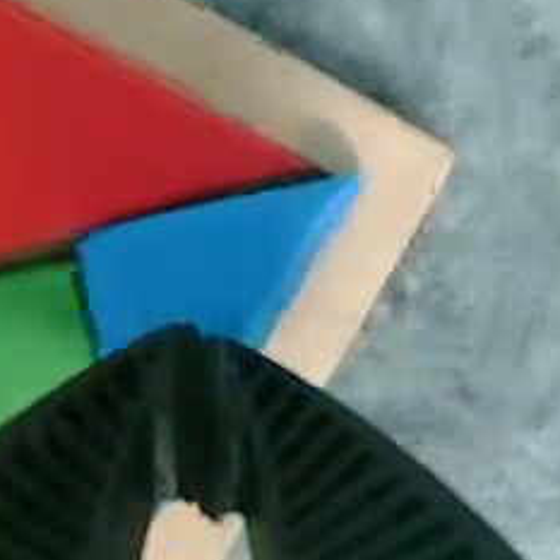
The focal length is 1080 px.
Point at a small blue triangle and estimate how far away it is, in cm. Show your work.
Position in the image: (219, 265)
Edge pixels: (214, 200), (242, 341)
Apparent size = sqrt((242 - 214)**2 + (341 - 200)**2) = 144 px
Physical size ~ 1.7 cm
Depth = focal length * physical size / apparent size = 1080 * 1.7 / 144 = 12.8 cm
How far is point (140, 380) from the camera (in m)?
0.111
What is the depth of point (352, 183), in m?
0.123
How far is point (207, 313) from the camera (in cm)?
12.4
